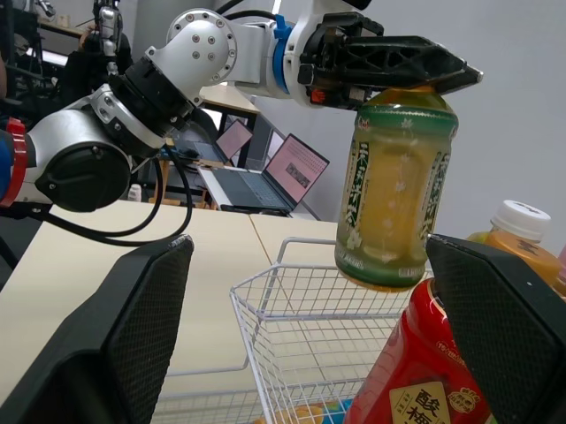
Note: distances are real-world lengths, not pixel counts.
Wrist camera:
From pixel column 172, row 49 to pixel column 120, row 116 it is 68 mm.
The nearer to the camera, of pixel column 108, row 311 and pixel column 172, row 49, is pixel column 108, row 311.
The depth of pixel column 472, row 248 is 82 mm.
